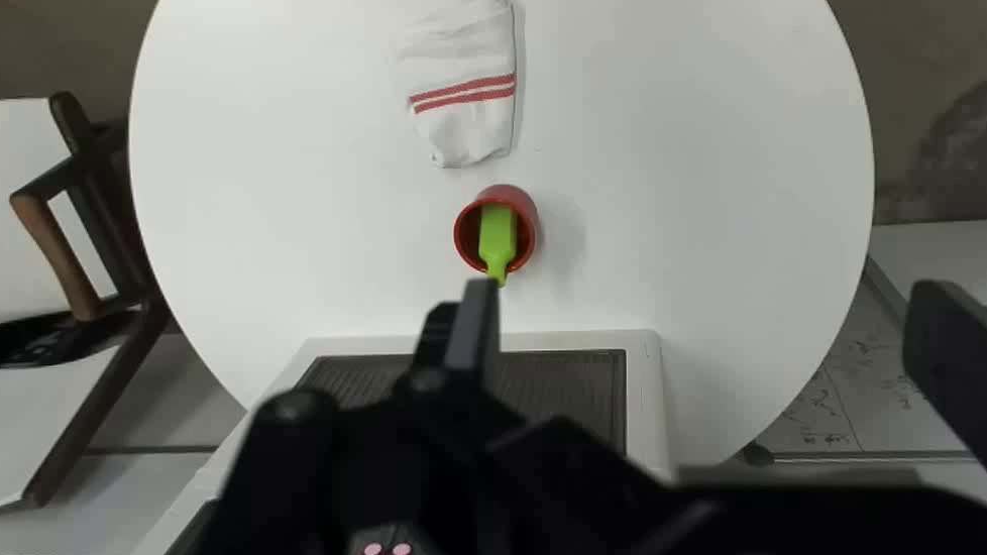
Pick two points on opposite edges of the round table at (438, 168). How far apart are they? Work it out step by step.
Physical size: about 88.9 cm
Opposite edges: (131, 168), (872, 168)
Size in the image = 872 - 131 = 741 px
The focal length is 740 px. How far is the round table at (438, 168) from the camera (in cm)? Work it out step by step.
Distance from the camera = focal length * physical size / size in the image = 740 * 88.9 / 741 = 88.8 cm
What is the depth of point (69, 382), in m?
1.483
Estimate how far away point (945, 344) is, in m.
0.146
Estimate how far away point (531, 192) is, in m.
0.878
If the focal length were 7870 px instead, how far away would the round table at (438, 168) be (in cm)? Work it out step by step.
Distance from the camera = focal length * physical size / size in the image = 7870 * 88.9 / 741 = 944.2 cm
